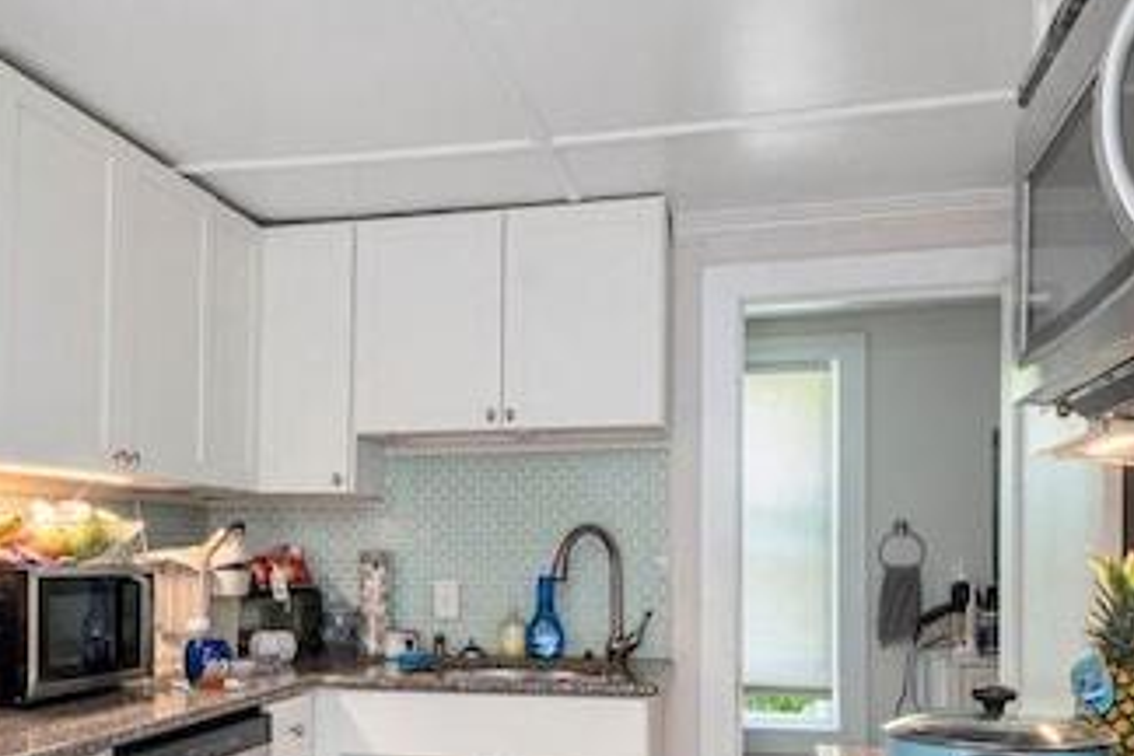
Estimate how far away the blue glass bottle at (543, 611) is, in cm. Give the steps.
Opposite edges: (541, 573), (547, 661)
Real size: about 25.7 cm
Apparent size = sqrt((547 - 541)^2 + (661 - 573)^2) = 88 px
Focal length: about 1160 px
Distance from the camera = focal length * real size / apparent size = 1160 * 25.7 / 88 = 338.8 cm
